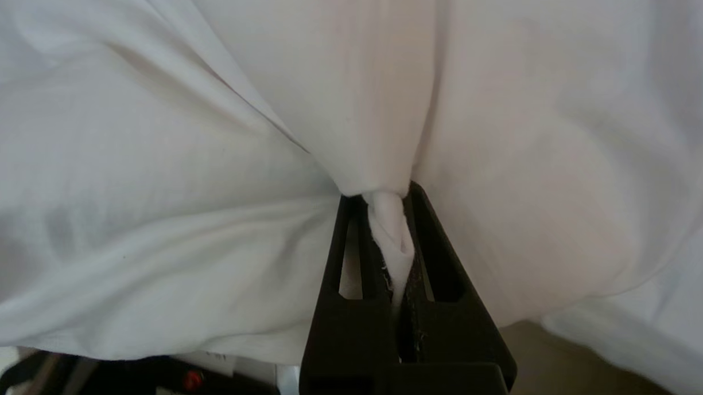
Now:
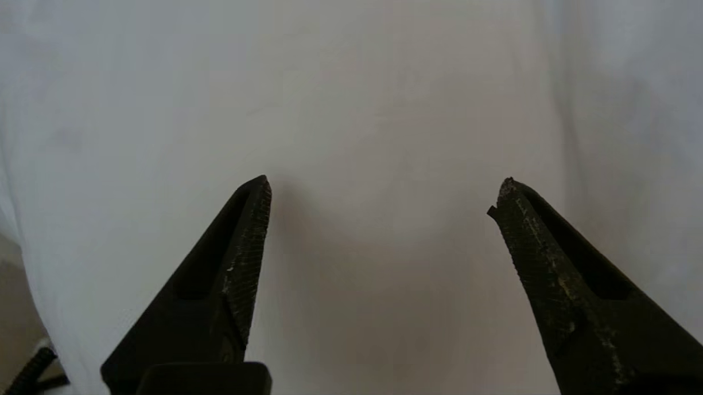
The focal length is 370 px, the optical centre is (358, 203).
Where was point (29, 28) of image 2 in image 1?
out of view
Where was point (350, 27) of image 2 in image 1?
out of view
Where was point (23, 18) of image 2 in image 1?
out of view
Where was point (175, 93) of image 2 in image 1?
out of view
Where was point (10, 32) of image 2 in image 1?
out of view
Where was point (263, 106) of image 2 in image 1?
out of view
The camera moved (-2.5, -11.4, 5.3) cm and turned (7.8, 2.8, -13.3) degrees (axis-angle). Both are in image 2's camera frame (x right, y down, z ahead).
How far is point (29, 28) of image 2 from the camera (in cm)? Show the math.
In image 1: out of view, so can't triangulate
Estimated depth ≈ 16.0 cm
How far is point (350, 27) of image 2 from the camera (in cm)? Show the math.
In image 1: out of view, so can't triangulate
Estimated depth ≈ 15.1 cm
